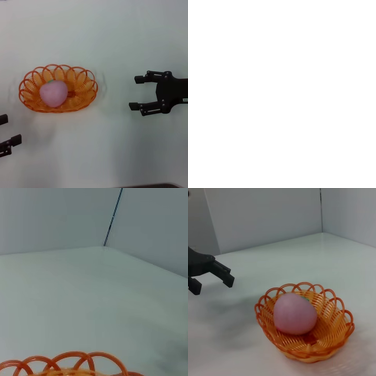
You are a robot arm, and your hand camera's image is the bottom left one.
(1) How far does the camera sit from the spot at pixel (48, 207)?
[A] 1452 millimeters [B] 703 millimeters
Solution: [B]
(2) Distance, the spot at pixel (48, 207) to the spot at pixel (173, 273)?
[A] 285 millimeters [B] 137 millimeters
Solution: [A]
(3) How far back from the spot at pixel (129, 305) is the spot at pixel (107, 188) along the optical axis?
[A] 326 millimeters [B] 200 millimeters [C] 75 millimeters [D] 123 millimeters
Solution: [B]
(4) Figure out whether the spot at pixel (111, 230) or the spot at pixel (41, 322) is nearer the camera.
[A] the spot at pixel (41, 322) [B] the spot at pixel (111, 230)
Solution: [A]
(5) The spot at pixel (129, 305) and the spot at pixel (64, 373): distance?
[A] 555 millimeters [B] 297 millimeters
Solution: [B]
(6) Which one is farther, camera-wise: the spot at pixel (64, 373) or the spot at pixel (173, 273)?
[A] the spot at pixel (64, 373) [B] the spot at pixel (173, 273)
Solution: [B]
(7) Any idea how far the spot at pixel (41, 322) is from the spot at pixel (111, 230)?
[A] 237 millimeters [B] 455 millimeters [C] 124 millimeters
Solution: [B]
